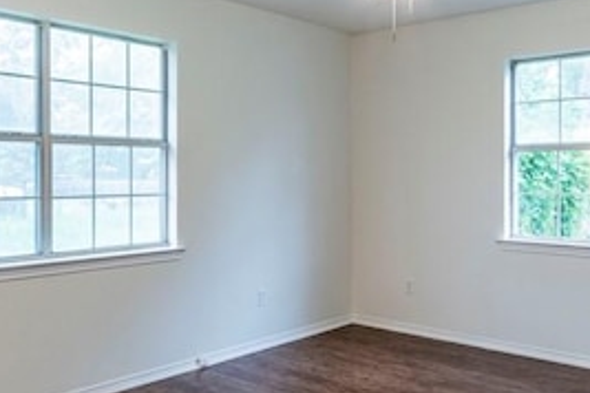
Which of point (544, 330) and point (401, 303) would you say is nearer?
point (544, 330)

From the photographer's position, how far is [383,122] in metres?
5.54

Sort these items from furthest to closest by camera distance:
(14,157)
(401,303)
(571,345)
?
1. (401,303)
2. (571,345)
3. (14,157)

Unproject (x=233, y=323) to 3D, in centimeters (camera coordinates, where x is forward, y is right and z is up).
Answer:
(473, -44, -90)

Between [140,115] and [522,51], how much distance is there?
2.68m

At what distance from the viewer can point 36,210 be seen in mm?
3738

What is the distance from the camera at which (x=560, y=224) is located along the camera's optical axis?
4.64m

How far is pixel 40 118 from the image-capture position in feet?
12.2

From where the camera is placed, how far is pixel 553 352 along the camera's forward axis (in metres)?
4.59

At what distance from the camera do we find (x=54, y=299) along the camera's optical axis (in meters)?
3.73

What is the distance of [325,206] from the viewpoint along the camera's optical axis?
5.53m

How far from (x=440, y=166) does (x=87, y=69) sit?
2699 millimetres

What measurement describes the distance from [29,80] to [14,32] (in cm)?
27

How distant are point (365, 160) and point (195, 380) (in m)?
2.43

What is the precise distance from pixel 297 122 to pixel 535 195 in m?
1.87

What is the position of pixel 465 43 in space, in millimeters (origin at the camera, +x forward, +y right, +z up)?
(4988, 1284, 1157)

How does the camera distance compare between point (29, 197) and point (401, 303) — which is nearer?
point (29, 197)

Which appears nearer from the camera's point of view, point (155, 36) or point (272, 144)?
point (155, 36)

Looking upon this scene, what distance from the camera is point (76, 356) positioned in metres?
3.82

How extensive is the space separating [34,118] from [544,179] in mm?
3382

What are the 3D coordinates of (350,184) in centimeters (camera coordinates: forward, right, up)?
(577, 48, 11)

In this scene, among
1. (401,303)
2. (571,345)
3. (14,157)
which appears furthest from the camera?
(401,303)

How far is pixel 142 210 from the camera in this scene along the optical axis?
4.28 meters
